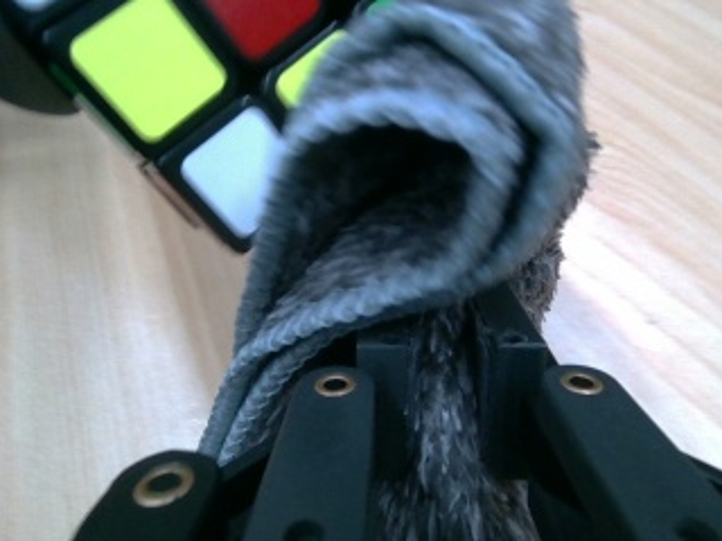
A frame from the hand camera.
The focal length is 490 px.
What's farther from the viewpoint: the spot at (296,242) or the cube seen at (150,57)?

The cube seen at (150,57) lies farther out.

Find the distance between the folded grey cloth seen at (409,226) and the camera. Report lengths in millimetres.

I'd say 79 mm.

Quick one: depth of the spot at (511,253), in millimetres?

Looks like 71 mm.

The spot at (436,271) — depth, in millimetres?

73 mm or so.

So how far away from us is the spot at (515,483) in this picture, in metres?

Around 0.08 m.

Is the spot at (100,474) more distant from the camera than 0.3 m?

no

